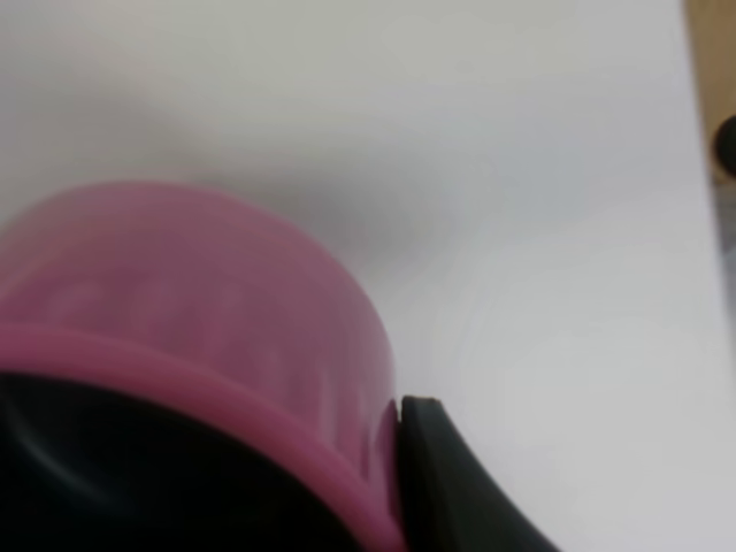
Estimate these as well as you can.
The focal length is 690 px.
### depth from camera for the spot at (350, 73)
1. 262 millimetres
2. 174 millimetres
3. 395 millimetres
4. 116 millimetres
2

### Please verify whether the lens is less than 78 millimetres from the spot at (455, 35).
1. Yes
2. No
2

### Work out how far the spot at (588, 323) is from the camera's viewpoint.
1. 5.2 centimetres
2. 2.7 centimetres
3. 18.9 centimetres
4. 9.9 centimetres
3

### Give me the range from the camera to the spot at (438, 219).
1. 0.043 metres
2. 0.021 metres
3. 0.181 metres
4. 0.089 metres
3

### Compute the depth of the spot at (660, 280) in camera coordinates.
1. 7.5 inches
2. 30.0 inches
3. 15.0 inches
1

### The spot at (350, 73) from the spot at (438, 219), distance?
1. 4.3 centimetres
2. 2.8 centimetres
1

